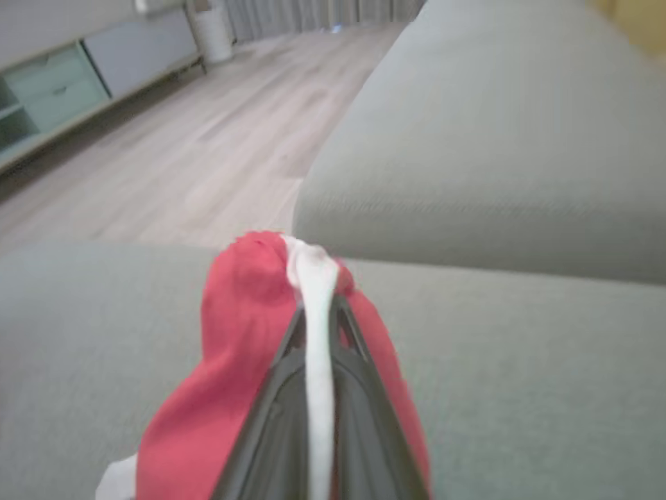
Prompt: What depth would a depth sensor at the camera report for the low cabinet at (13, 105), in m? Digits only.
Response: 1.58

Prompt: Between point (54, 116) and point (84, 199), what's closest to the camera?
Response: point (84, 199)

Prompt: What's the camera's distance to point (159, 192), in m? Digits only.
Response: 1.33

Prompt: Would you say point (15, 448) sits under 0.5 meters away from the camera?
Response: yes

